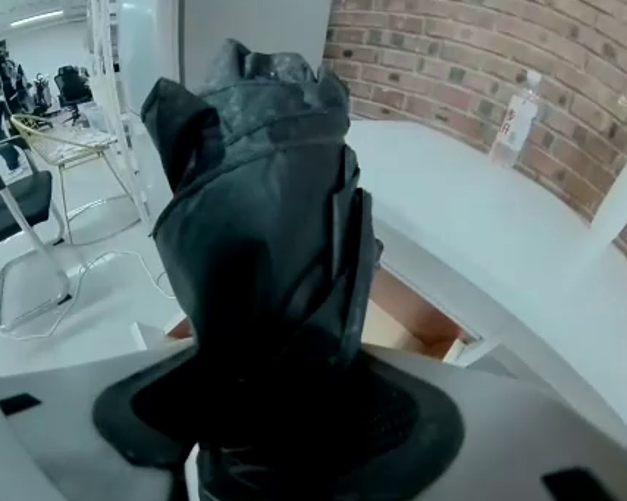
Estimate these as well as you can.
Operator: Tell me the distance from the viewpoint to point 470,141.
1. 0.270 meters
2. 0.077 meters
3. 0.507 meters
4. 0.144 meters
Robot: 3. 0.507 meters
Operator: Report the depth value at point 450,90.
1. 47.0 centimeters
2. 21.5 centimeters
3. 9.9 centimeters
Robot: 1. 47.0 centimeters
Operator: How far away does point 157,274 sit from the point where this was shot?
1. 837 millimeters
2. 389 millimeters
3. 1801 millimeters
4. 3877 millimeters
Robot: 1. 837 millimeters
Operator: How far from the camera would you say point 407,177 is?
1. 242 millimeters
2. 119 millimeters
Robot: 1. 242 millimeters
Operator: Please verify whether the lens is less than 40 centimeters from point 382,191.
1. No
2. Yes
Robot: 2. Yes
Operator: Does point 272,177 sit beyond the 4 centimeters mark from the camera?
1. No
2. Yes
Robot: 2. Yes
